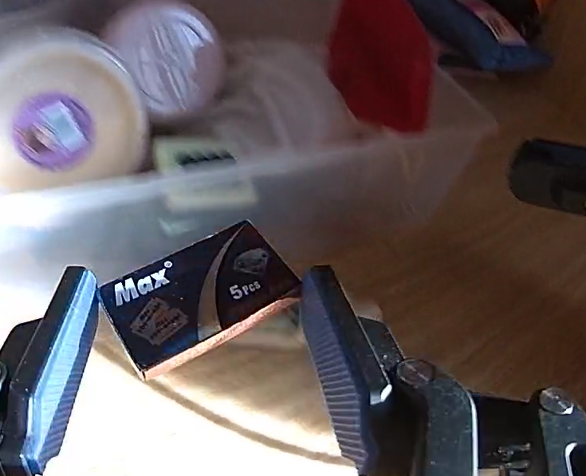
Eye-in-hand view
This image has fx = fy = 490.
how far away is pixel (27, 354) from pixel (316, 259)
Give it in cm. They're about 17.2 cm apart.
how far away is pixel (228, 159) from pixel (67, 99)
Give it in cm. They're about 6.2 cm apart.
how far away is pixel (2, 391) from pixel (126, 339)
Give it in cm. They're about 4.5 cm apart.
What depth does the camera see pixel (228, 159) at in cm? About 17.8 cm from the camera.
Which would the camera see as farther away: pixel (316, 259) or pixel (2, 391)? Farther: pixel (316, 259)
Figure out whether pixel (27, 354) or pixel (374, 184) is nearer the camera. Pixel (27, 354), by the look of it.
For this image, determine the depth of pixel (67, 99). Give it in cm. 15.0 cm.
